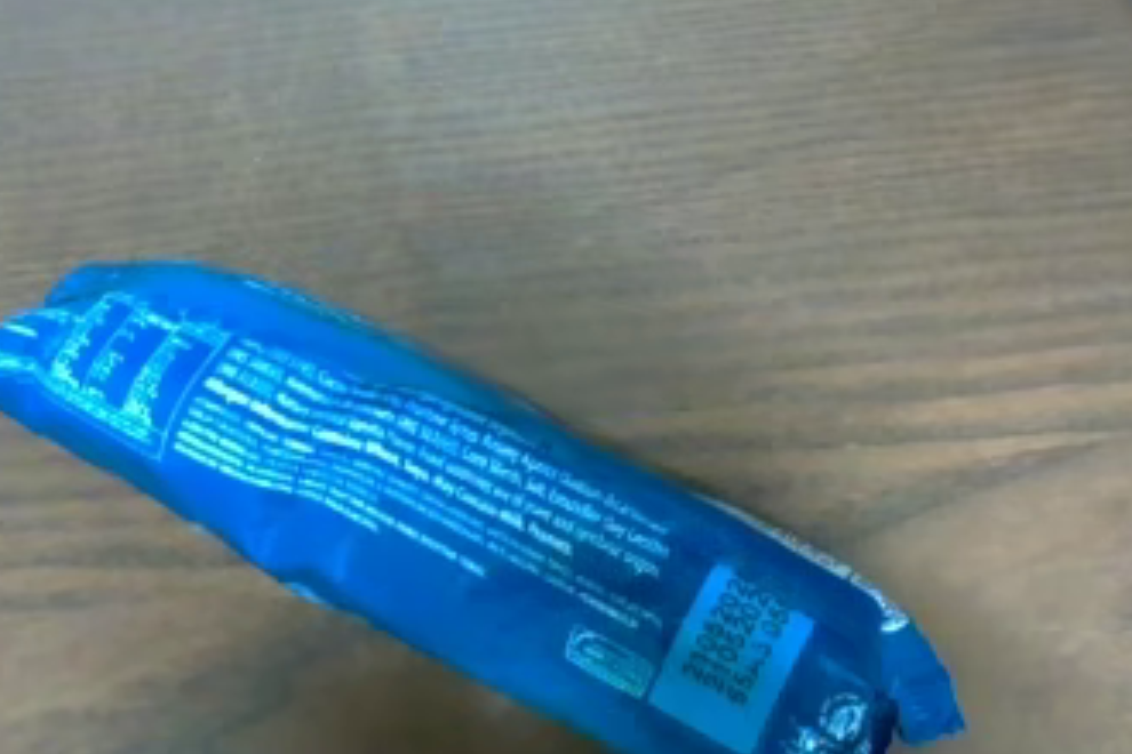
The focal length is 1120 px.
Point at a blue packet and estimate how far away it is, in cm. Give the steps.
Position in the image: (382, 478)
Edges: (46, 305), (886, 742)
Size in the image = sqrt((886 - 46)^2 + (742 - 305)^2) = 947 px
Real size: about 15.4 cm
Depth = focal length * real size / size in the image = 1120 * 15.4 / 947 = 18.2 cm
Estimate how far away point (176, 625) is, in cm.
20.5
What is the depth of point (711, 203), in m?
0.245
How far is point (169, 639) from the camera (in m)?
0.204
